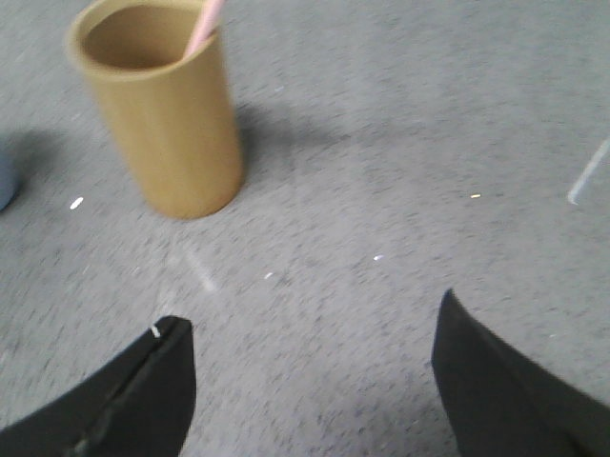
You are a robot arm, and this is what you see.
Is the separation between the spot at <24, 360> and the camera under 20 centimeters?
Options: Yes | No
No
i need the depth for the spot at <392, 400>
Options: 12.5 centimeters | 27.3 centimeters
27.3 centimeters
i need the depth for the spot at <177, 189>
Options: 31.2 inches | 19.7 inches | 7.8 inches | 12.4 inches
12.4 inches
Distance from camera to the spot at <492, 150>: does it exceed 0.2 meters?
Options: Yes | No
Yes
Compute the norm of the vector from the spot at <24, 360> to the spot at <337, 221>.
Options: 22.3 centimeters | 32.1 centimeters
22.3 centimeters
